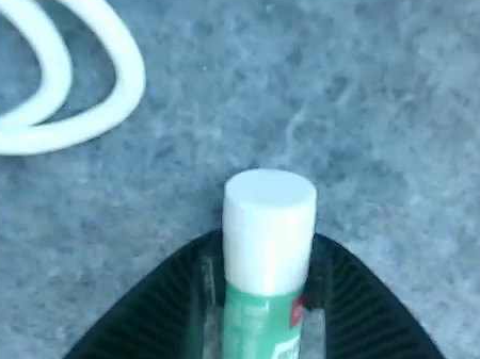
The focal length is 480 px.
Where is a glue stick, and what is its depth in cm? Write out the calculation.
Pixel: (269, 219)
Opposite edges: (226, 290), (302, 290)
Apparent size = 302 - 226 = 76 px
Actual size: about 1.8 cm
Distance = focal length * actual size / apparent size = 480 * 1.8 / 76 = 11.4 cm
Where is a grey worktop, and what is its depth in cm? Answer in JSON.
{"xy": [447, 60], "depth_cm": 10.5}
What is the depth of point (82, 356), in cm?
8.3
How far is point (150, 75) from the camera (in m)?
0.107
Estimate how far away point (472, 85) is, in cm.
10.7
